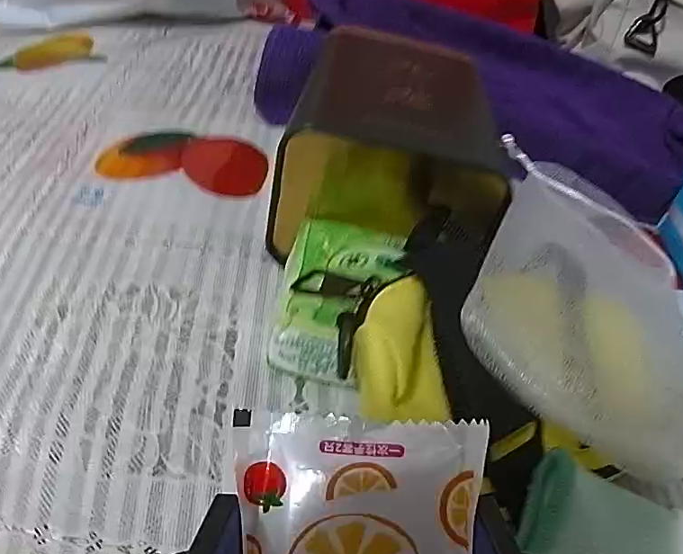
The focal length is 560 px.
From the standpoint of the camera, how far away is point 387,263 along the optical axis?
175 mm

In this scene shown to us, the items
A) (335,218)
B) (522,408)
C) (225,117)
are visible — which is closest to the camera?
(522,408)

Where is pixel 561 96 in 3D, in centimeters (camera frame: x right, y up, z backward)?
(18.2, 15.8, -42.5)

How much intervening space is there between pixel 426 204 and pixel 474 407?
7.8 centimetres

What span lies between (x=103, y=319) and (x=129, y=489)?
6.5cm

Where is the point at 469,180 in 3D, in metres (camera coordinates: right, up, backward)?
(0.042, 0.033, -0.181)

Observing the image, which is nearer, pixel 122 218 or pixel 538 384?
pixel 538 384

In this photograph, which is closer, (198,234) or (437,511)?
(437,511)

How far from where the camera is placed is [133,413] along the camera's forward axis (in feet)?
0.507

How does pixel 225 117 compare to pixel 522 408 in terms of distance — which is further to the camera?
pixel 225 117

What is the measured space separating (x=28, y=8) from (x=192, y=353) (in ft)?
1.173

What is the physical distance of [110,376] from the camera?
0.534 feet

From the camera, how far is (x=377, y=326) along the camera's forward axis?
14.3 centimetres

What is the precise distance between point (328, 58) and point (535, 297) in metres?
0.132

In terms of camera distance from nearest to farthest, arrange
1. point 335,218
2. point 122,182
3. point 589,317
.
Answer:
1. point 589,317
2. point 335,218
3. point 122,182

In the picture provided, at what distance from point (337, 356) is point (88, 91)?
24.7 cm

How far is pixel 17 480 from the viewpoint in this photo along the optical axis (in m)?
0.130

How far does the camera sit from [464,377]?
0.141 m

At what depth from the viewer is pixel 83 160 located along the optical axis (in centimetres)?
24.5

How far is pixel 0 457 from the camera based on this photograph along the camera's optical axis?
0.134 m

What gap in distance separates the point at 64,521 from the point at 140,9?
1.207 ft

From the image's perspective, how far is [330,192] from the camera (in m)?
0.191

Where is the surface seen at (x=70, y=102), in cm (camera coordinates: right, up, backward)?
(-15.5, 10.6, -28.4)
